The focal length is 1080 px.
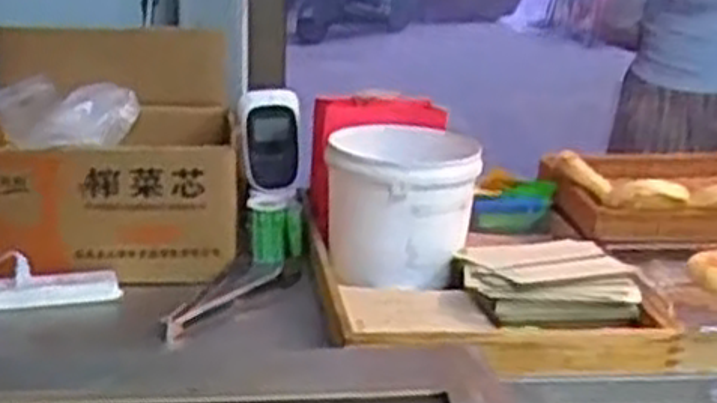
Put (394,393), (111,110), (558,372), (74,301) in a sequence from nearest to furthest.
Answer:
(394,393), (558,372), (74,301), (111,110)

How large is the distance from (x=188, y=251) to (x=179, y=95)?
0.814ft

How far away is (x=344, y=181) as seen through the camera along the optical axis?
4.430ft

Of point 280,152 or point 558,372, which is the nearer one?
point 558,372

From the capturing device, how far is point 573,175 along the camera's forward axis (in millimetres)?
1626

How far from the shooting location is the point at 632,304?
1.307m

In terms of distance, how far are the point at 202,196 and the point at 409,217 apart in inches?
11.41

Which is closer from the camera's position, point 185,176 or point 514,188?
point 185,176

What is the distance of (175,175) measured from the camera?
56.78 inches

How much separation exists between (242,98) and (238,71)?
8.8 centimetres

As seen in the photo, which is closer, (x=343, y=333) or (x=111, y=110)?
(x=343, y=333)

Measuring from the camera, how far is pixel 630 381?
4.100 ft

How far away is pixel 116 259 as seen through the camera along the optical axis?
1.467 metres

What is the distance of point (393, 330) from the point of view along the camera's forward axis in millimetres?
1250

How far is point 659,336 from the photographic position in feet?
4.164

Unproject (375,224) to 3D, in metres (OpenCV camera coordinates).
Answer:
(0.021, 0.030, 1.401)

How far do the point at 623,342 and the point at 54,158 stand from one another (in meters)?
0.755

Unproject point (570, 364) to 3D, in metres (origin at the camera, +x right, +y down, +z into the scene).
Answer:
(0.240, 0.186, 1.237)

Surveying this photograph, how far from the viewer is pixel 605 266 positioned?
1369mm

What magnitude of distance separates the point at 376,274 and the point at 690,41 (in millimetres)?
941

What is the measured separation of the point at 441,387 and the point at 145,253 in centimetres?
65.4

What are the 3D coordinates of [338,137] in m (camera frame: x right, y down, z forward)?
(-0.027, -0.087, 1.480)

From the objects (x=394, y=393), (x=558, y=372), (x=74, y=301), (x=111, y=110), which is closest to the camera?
(x=394, y=393)
